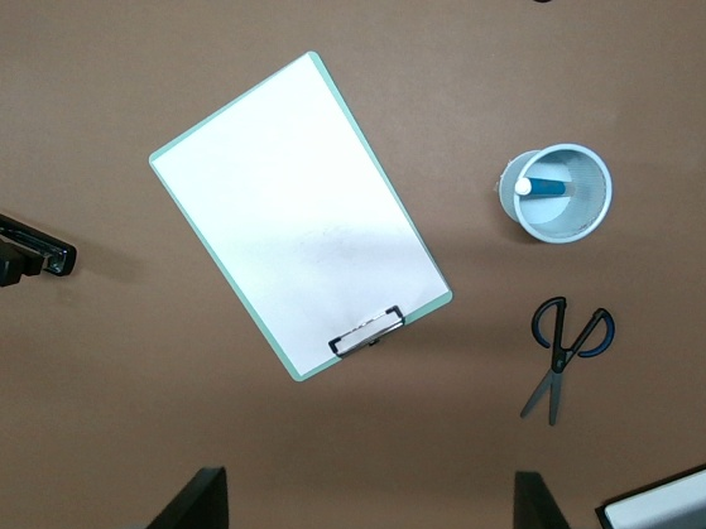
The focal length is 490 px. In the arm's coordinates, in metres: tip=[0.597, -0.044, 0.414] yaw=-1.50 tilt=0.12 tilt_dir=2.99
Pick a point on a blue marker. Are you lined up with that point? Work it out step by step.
Blue marker: pixel (528, 186)
Spot straight below the gripper: (403, 275)
Gap right in the image: about 0.112 m
Gap up in the image: about 0.099 m
Image right, in the arm's axes = (cos(yaw), sin(yaw)) = (cos(-1.50), sin(-1.50)) = (0.071, -0.997)
Image up, in the arm's axes = (-sin(yaw), cos(yaw)) = (0.997, 0.071)
Move = gap right * image right + gap up * image up = 0.112 * (0.071, -0.997) + 0.099 * (0.997, 0.071) = (0.107, -0.105) m
Target = tip + move = (0.597, -0.044) + (0.107, -0.105) = (0.704, -0.149) m
Distance to move = sqrt(0.107^2 + (-0.105)^2) = 0.150 m
Lined up (within 0.02 m)? 0.150 >= 0.02, so no
